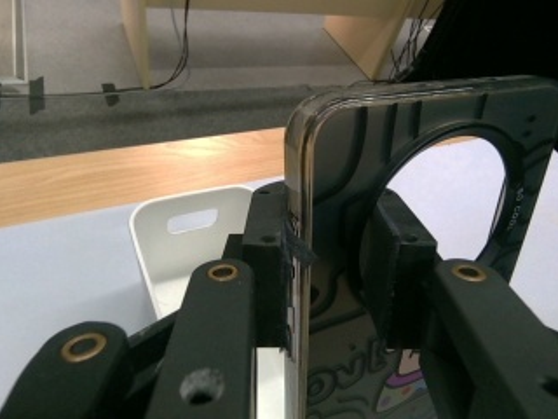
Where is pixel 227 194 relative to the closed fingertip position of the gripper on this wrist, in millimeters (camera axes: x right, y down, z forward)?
(-50, -13, 180)

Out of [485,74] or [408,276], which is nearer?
[408,276]

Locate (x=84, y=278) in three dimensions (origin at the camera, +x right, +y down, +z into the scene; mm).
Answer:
(-166, 59, 322)

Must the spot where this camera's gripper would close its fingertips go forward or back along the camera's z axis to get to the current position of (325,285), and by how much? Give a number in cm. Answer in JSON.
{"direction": "back", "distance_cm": 2.4}

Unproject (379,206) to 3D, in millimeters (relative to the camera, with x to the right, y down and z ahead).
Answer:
(23, -1, 85)

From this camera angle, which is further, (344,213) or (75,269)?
(75,269)

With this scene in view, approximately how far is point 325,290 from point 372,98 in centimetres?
4.4

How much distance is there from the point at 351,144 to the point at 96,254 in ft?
1.046

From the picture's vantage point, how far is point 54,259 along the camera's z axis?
328mm

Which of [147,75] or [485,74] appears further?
[147,75]

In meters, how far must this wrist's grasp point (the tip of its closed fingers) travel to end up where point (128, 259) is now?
0.276

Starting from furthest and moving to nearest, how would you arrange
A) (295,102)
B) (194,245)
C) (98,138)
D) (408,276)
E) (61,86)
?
(295,102) → (61,86) → (98,138) → (194,245) → (408,276)

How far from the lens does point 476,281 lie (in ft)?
0.226

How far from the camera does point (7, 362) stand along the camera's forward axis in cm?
27.3

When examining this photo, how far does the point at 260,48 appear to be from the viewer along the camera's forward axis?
2.018 m

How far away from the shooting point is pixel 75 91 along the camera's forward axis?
1.496m

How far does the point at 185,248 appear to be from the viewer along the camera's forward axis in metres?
0.316

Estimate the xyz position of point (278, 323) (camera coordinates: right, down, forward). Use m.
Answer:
(0.000, 0.024, 0.080)

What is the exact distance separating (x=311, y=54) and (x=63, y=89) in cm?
124.1

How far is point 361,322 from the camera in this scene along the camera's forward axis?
0.093m

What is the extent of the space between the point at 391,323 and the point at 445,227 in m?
0.408

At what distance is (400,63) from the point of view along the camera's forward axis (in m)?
2.034

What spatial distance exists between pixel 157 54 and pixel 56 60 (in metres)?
0.422

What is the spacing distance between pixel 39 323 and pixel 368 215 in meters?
0.305

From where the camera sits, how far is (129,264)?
339 millimetres

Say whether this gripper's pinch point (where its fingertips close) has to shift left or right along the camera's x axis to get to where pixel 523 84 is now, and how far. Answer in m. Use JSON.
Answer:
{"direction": "right", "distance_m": 0.045}

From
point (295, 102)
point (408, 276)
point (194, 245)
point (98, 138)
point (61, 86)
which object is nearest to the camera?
point (408, 276)
